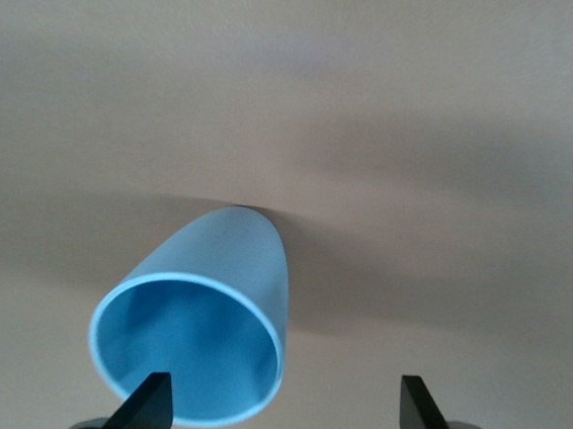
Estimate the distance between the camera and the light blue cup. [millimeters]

223

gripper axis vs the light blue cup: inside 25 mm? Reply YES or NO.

NO

